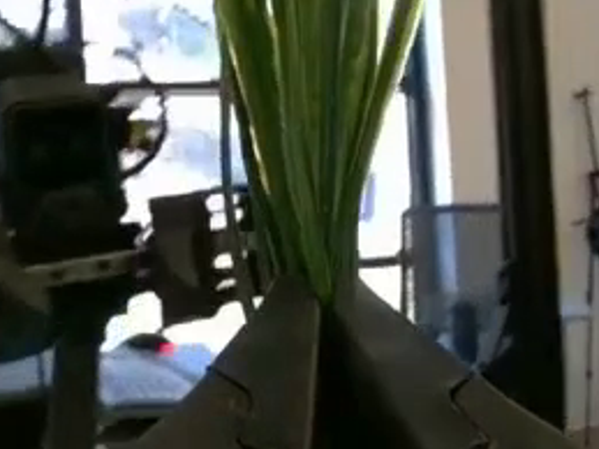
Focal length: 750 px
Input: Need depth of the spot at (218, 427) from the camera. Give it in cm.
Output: About 6.3 cm.
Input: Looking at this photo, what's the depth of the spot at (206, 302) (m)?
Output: About 0.323 m.
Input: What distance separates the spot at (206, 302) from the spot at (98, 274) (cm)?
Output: Roughly 4.8 cm in a straight line.
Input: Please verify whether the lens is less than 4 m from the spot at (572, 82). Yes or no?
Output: yes
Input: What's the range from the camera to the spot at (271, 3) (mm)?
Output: 105 mm, roughly.
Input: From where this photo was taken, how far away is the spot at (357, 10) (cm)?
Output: Around 10.5 cm.
